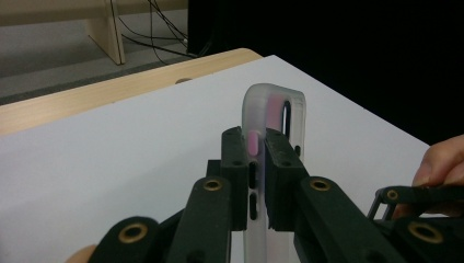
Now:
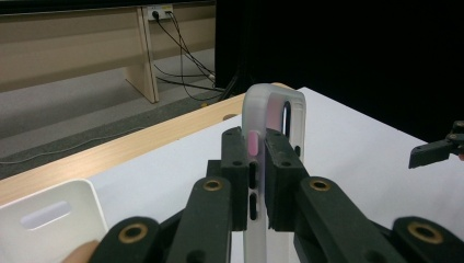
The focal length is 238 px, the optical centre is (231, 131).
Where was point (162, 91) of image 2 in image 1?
[129, 52]
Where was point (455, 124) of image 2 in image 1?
moved
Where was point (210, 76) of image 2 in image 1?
[184, 40]
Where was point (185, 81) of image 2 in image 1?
[155, 43]
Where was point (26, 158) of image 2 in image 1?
out of view
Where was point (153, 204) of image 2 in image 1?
[64, 178]
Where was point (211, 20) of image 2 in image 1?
out of view
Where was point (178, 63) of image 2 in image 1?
[148, 21]
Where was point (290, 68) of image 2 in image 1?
[267, 37]
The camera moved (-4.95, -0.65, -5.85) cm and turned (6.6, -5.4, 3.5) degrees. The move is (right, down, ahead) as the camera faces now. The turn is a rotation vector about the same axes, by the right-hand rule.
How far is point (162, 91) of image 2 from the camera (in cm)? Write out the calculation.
In image 1: (129, 52)
Lens distortion: small
Corrected for the turn = (129, 52) rotated by (-6.6, 5.4, -3.5) degrees = (154, 89)
Parallax in x = 154 - 162 = -8 px, too small to triangulate
Estimated depth ≈ 198.2 cm
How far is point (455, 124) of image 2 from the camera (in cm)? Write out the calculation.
In image 1: it moved, so can't triangulate
Estimated depth ≈ 24.5 cm
